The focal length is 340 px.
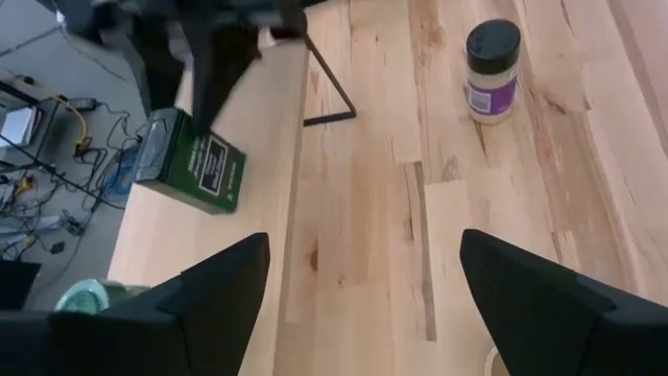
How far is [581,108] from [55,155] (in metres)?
3.07

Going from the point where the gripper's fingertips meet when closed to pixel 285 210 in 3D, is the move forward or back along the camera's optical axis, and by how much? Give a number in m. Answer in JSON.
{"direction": "forward", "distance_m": 0.163}

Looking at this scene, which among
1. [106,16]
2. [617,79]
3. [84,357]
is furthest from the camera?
[617,79]

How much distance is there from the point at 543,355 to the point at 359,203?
343mm

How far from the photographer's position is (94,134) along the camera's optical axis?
232.1cm

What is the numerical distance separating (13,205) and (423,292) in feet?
10.21

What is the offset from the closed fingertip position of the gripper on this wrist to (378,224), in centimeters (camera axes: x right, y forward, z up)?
(3.8, 28.6, -2.0)

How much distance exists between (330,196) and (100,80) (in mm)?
2899

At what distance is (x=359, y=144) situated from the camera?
44.3cm

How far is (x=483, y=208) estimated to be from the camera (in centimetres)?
35.8

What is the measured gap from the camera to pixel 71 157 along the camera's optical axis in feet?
7.64

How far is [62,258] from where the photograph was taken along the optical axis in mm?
1975

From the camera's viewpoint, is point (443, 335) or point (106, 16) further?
point (443, 335)

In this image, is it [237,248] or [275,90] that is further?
[275,90]

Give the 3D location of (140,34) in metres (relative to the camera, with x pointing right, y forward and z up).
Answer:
(-0.146, 0.249, 0.116)

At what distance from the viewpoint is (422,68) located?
1.469ft

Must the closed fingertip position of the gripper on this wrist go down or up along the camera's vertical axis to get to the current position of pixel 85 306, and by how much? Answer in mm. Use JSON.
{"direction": "down", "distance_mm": 42}

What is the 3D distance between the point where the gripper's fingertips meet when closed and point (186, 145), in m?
0.18

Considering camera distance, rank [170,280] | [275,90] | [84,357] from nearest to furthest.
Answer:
1. [84,357]
2. [170,280]
3. [275,90]

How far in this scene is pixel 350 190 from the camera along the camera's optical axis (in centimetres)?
42.5

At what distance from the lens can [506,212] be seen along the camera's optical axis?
34.8 centimetres

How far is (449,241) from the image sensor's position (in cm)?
35.9

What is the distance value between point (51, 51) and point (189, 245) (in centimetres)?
392.5

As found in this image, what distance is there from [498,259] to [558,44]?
417 millimetres

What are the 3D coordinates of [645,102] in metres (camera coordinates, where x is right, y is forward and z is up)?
(0.309, 0.335, 0.088)

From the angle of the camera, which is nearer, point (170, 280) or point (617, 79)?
point (170, 280)

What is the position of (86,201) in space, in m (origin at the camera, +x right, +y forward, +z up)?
(-1.561, 2.083, -0.063)
